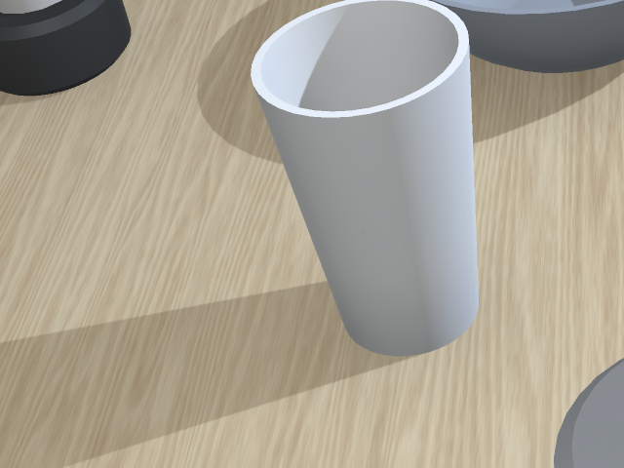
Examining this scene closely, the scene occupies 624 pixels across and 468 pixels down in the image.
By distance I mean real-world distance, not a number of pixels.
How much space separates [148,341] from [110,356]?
0.045ft

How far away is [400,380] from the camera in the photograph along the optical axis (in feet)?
1.64

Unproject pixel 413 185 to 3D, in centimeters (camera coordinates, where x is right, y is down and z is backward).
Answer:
(3.0, -1.4, -46.1)

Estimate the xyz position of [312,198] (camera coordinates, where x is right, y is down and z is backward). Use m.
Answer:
(0.000, -0.011, -0.472)

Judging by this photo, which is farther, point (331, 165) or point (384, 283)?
point (384, 283)

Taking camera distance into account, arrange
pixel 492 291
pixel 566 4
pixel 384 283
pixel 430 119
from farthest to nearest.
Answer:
pixel 566 4
pixel 492 291
pixel 384 283
pixel 430 119

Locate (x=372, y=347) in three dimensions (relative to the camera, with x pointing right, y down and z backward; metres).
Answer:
(0.020, 0.037, -0.512)

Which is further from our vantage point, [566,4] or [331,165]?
[566,4]

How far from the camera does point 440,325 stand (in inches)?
19.79

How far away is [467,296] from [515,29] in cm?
11.6

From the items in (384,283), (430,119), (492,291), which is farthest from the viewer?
(492,291)

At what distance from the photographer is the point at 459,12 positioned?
57.5 cm

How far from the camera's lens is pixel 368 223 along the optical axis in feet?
1.54

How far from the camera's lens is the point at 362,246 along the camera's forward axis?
1.563ft

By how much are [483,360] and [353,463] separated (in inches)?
2.23

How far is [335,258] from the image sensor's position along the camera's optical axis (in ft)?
1.60

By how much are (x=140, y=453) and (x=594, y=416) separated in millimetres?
211

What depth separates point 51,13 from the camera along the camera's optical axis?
665mm

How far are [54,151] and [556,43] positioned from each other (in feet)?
0.69

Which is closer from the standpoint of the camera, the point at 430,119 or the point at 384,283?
the point at 430,119

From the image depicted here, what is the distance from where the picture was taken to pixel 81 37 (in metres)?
0.67

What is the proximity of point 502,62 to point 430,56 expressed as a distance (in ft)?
0.39

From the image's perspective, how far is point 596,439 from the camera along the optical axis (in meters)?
0.32
